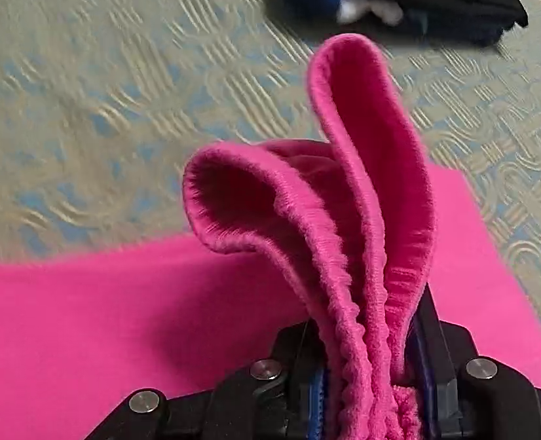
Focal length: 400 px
point column 122, row 277-to-point column 419, row 130 depth gap: 11.6 centimetres.
point column 165, row 203 z-depth: 23.5 centimetres.
measured distance point column 495, row 196 to point column 122, row 277: 29.3 centimetres.
